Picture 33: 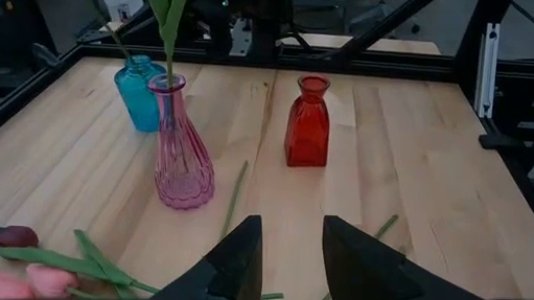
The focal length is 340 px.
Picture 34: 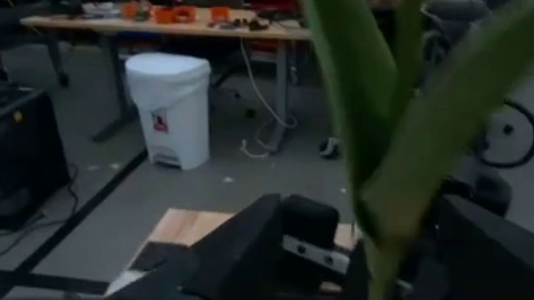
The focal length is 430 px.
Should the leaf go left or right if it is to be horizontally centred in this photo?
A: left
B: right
A
